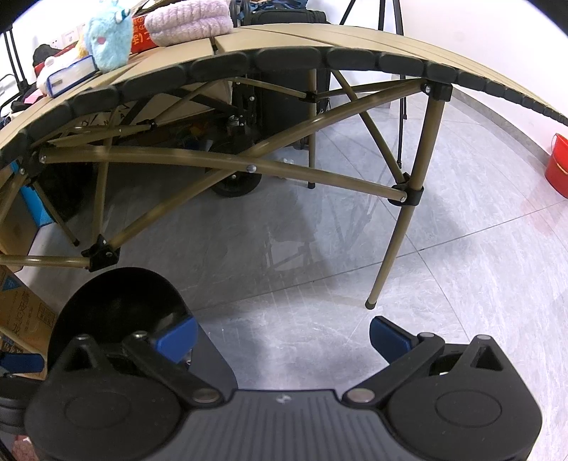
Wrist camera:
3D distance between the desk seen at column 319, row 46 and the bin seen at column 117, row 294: 369 mm
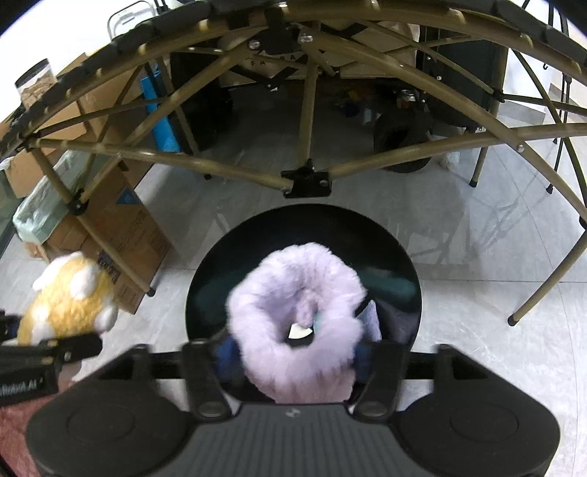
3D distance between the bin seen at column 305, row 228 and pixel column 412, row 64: 565 mm
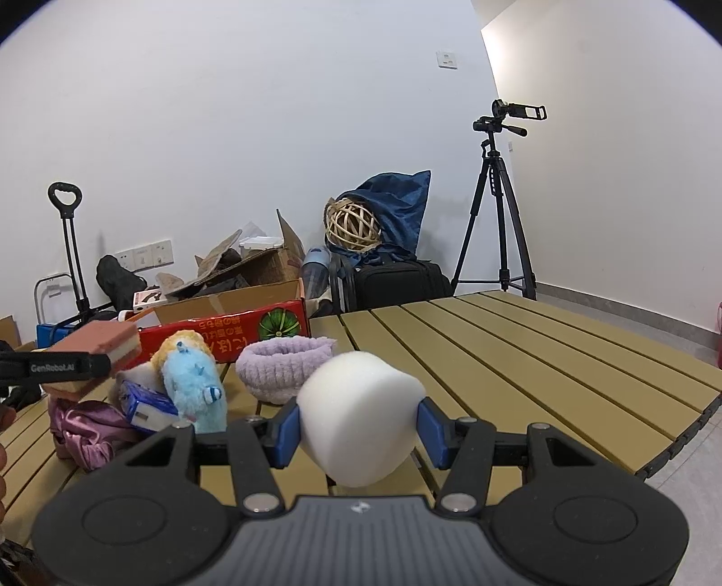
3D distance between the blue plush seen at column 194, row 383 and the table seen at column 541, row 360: 336 mm
